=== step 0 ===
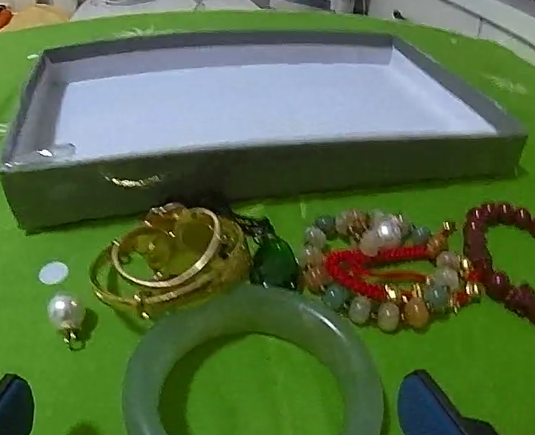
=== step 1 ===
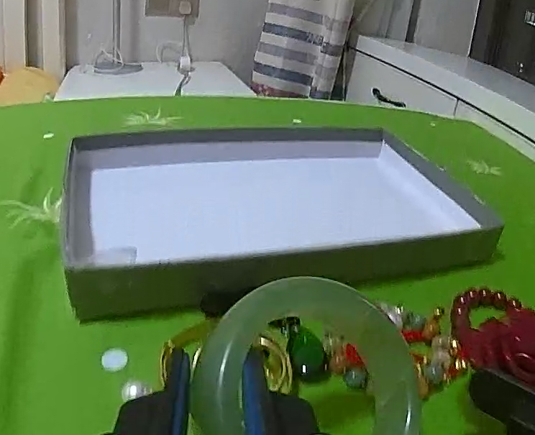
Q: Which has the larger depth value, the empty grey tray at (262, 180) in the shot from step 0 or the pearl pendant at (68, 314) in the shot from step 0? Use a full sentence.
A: Comparing the empty grey tray at (262, 180) in the shot from step 0 with the pearl pendant at (68, 314) in the shot from step 0, the object at greater depth is the empty grey tray.
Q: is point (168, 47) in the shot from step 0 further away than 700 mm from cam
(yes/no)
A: no
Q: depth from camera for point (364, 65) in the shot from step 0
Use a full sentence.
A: Point (364, 65) in the shot from step 0 has a depth from the camera of 365 mm.
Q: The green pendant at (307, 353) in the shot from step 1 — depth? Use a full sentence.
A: Relative to the camera, the green pendant at (307, 353) in the shot from step 1 sits at a depth of 204 mm.
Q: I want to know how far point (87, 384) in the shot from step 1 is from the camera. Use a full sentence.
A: Point (87, 384) in the shot from step 1 is at a depth of 174 mm.
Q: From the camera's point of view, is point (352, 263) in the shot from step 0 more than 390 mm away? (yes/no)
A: no
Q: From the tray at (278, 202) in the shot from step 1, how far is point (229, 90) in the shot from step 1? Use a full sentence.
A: Measured in 3D, the distance from the tray at (278, 202) in the shot from step 1 to point (229, 90) in the shot from step 1 is 900 mm.
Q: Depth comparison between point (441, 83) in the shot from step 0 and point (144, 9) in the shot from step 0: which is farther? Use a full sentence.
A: Seen from the camera, of point (441, 83) in the shot from step 0 and point (144, 9) in the shot from step 0 the further one is point (144, 9) in the shot from step 0.
